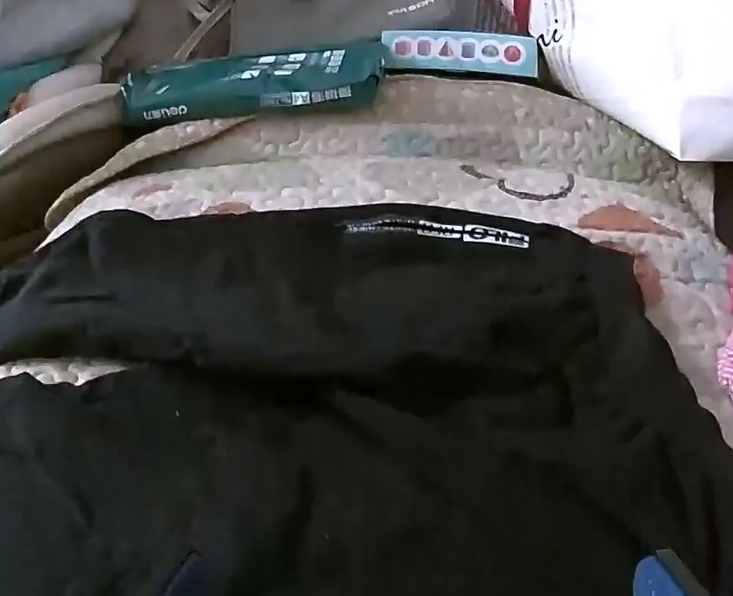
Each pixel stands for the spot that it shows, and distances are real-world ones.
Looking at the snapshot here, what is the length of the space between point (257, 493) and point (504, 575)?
4.05 inches

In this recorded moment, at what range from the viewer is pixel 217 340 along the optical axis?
0.247m

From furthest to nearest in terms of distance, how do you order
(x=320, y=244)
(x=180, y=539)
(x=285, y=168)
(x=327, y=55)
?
(x=327, y=55) > (x=285, y=168) > (x=320, y=244) > (x=180, y=539)

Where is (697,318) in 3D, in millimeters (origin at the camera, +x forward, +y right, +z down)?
(301, 228, 4)

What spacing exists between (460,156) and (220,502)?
1.610 feet

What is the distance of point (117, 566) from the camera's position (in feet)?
0.524

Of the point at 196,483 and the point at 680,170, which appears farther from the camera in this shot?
the point at 680,170

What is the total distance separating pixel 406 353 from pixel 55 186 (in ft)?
1.842

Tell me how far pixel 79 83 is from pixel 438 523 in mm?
846

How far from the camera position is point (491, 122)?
1.906 ft

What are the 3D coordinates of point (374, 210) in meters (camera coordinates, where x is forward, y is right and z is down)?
(0.367, 0.005, -0.064)

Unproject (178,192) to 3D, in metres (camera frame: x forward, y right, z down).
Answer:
(0.480, -0.188, -0.111)

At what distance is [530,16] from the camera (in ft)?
1.876

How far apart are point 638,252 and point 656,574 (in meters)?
0.336

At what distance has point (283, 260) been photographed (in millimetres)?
345

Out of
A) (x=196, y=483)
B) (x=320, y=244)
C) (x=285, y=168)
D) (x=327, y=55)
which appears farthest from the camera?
(x=327, y=55)

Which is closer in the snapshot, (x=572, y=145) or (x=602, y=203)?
(x=602, y=203)

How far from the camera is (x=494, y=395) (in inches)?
9.36

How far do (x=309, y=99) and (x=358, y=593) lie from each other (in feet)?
1.719

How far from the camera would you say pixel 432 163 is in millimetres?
531

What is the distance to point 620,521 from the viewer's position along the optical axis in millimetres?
173

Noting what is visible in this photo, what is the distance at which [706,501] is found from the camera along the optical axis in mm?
173

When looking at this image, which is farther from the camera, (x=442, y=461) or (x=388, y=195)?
(x=388, y=195)
